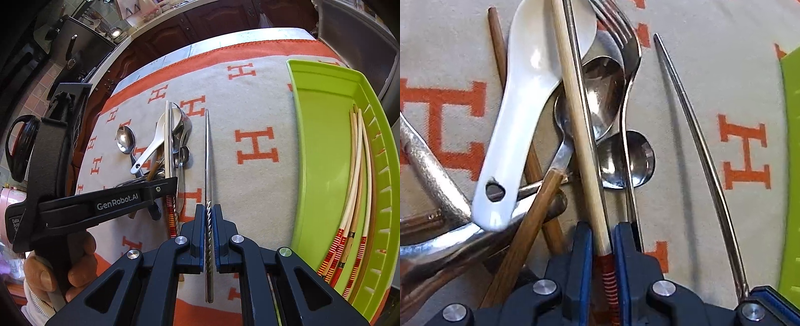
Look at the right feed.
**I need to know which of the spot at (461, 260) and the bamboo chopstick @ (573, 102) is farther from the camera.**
The bamboo chopstick @ (573, 102).

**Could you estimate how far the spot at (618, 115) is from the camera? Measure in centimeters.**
13.5 cm.

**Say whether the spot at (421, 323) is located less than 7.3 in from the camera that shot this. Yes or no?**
Yes.

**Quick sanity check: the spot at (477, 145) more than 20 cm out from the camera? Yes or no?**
No.

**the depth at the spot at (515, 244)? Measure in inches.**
4.0 in.

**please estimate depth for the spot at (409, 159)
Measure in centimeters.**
10.5 cm.

